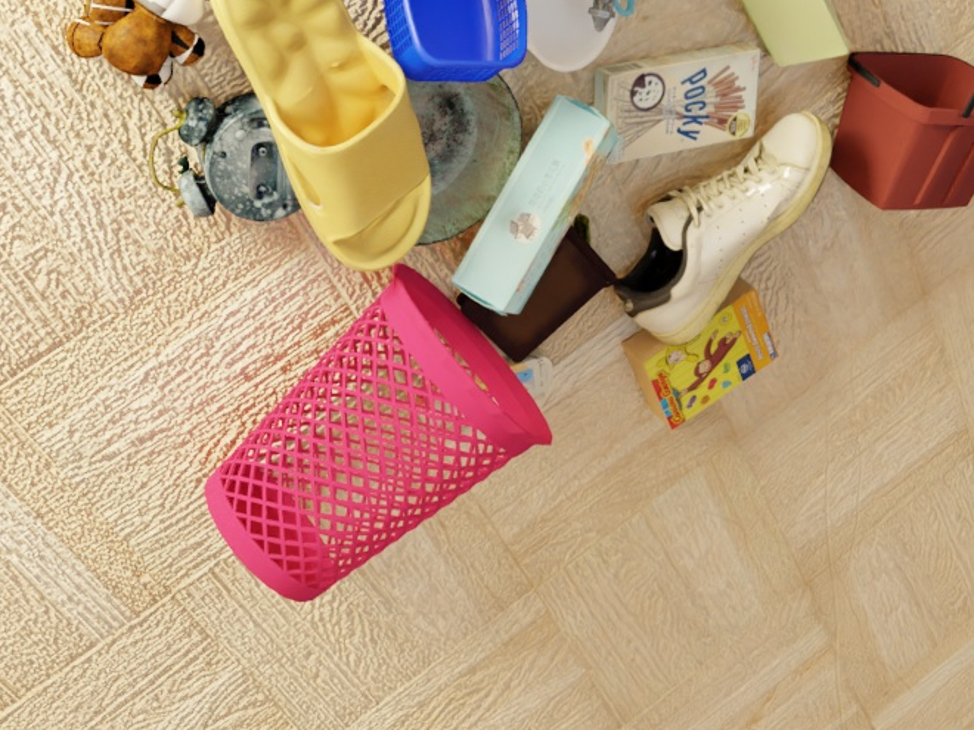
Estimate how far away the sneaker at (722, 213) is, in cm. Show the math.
Edges: (812, 113), (635, 324)
Real span across the view ≈ 23.9 cm
Span in pixels = √((812 − 635)² + (324 − 113)²) = 275 px
Focal length ≈ 1350 px
Depth = focal length × real span / span in pixels = 1350 × 23.9 / 275 = 117.3 cm
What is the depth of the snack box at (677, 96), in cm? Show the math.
Edges: (594, 106), (759, 74)
Real span across the view ≈ 14.3 cm
Span in pixels = √((759 − 594)² + (106 − 74)²) = 168 px
Depth = focal length × real span / span in pixels = 1350 × 14.3 / 168 = 114.9 cm
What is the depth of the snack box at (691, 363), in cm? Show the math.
Edges: (640, 388), (769, 325)
Real span across the view ≈ 13.4 cm
Span in pixels = √((769 − 640)² + (388 − 325)²) = 144 px
Depth = focal length × real span / span in pixels = 1350 × 13.4 / 144 = 125.6 cm
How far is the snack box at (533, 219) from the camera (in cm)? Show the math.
Edges: (593, 107), (480, 305)
Real span across the view ≈ 18.0 cm
Span in pixels = √((593 − 480)² + (305 − 107)²) = 228 px
Depth = focal length × real span / span in pixels = 1350 × 18.0 / 228 = 106.6 cm
